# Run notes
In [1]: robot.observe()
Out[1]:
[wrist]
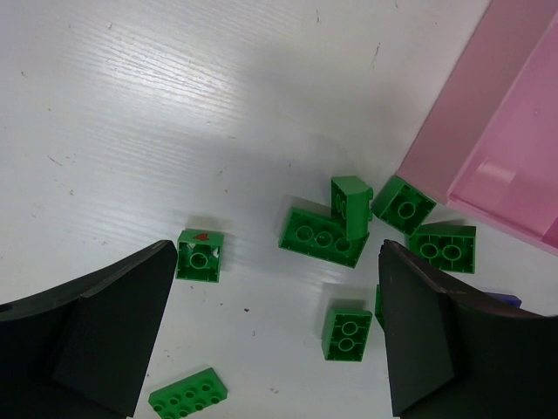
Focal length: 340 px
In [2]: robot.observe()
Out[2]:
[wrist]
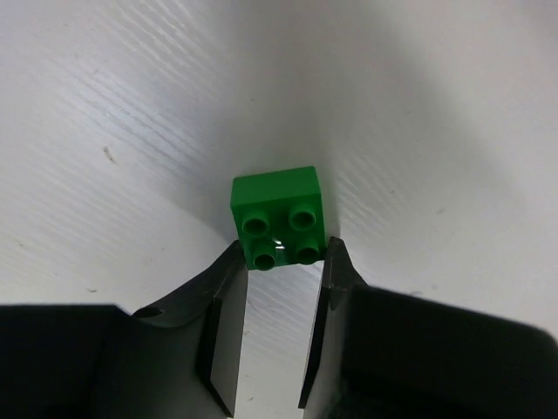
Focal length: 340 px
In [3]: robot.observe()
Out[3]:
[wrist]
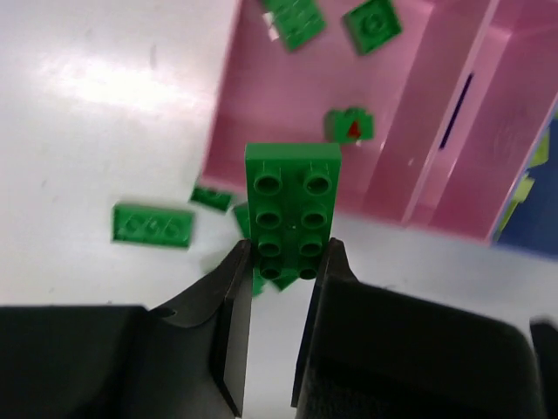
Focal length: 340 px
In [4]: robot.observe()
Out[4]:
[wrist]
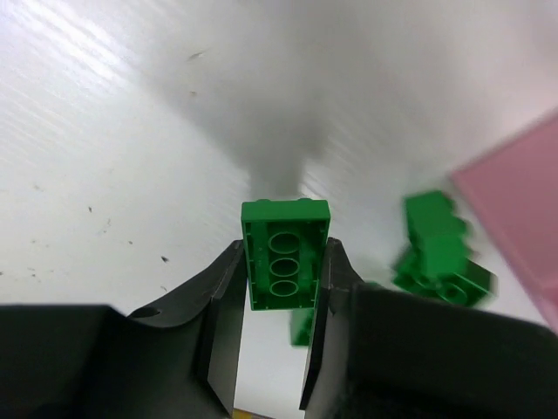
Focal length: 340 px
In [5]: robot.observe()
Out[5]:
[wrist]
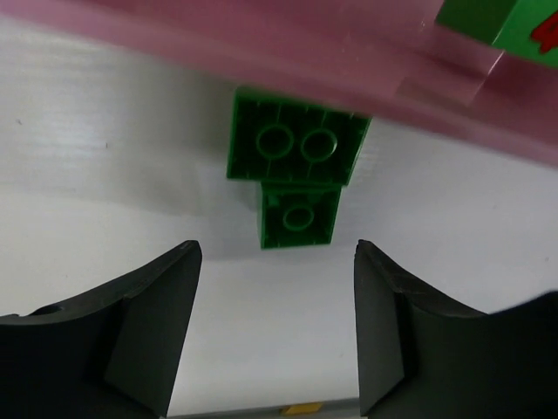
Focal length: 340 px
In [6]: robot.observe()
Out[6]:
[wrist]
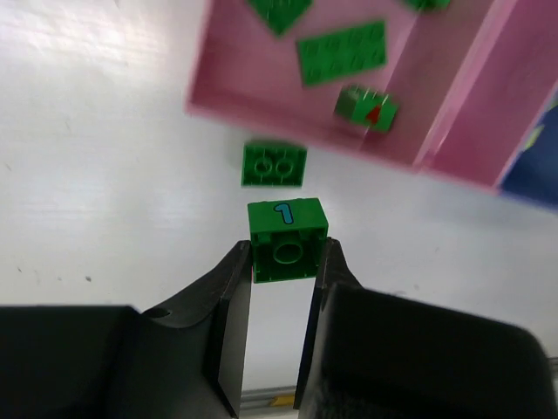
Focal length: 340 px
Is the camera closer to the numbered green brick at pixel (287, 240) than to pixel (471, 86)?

Yes.

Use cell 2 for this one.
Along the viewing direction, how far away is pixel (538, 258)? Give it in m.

0.162 metres.

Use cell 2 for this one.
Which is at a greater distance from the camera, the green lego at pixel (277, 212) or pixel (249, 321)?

Pixel (249, 321).

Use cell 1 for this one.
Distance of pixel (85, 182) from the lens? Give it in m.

0.243 metres.

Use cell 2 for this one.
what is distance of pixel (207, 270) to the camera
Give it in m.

0.109 metres.

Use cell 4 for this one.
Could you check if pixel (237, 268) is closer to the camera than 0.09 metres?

No.

